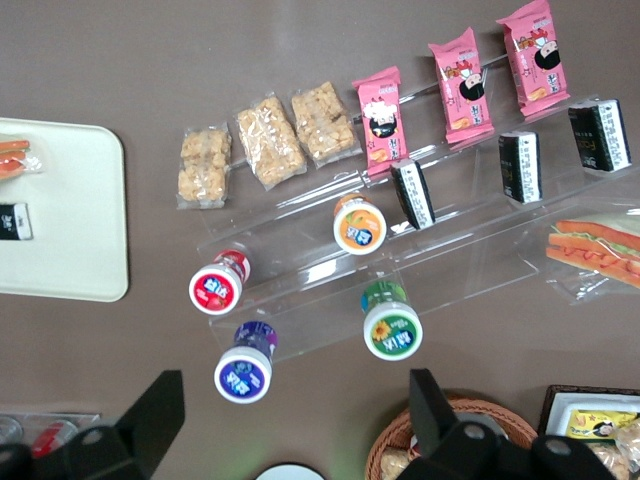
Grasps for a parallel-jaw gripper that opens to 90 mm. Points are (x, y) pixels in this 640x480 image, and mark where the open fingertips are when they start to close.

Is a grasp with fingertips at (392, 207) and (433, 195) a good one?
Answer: Yes

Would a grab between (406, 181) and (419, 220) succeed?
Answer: No

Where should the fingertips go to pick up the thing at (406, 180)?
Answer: [[389, 200], [431, 186]]

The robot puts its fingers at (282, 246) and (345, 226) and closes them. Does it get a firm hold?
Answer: No

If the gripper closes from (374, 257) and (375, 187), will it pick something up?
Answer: Yes

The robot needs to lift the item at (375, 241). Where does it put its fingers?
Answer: [[326, 234], [389, 212]]

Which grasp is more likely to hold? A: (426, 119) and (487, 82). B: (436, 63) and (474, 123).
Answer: A

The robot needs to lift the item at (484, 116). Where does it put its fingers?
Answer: [[423, 102], [490, 95]]

